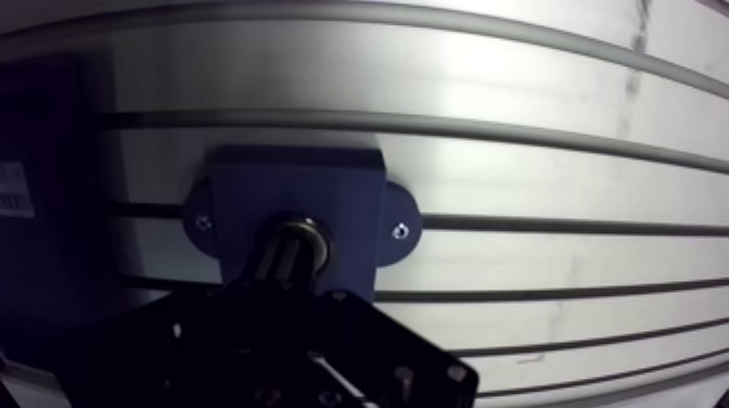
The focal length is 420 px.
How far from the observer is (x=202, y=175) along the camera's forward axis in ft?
0.632

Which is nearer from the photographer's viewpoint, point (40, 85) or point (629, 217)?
point (40, 85)

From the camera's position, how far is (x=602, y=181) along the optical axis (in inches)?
8.02

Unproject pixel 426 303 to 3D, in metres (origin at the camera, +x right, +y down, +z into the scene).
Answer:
(0.039, 0.051, 0.238)

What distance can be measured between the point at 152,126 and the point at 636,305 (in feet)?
1.093

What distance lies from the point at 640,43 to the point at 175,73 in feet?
0.755

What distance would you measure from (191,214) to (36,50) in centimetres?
12.6

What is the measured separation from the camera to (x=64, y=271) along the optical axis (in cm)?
21.0

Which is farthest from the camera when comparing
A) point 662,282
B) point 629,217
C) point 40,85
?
point 662,282

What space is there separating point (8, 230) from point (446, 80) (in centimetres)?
27.2

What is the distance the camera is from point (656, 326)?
0.268m

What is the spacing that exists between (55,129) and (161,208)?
0.242ft

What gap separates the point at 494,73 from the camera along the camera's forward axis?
0.573 feet

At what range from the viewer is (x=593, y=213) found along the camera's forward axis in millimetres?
213

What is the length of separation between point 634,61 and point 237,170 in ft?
0.679

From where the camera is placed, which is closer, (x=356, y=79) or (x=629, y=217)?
(x=356, y=79)

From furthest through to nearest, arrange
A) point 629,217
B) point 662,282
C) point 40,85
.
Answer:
1. point 662,282
2. point 629,217
3. point 40,85

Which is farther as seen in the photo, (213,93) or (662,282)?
(662,282)

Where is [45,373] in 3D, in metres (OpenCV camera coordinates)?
(-0.280, 0.141, 0.271)

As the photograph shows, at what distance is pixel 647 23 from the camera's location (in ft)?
0.524

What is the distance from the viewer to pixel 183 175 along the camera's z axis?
192 millimetres

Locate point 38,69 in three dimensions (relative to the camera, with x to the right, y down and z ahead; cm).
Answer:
(-16.4, -7.4, 15.5)

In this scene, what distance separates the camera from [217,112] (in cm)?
18.2
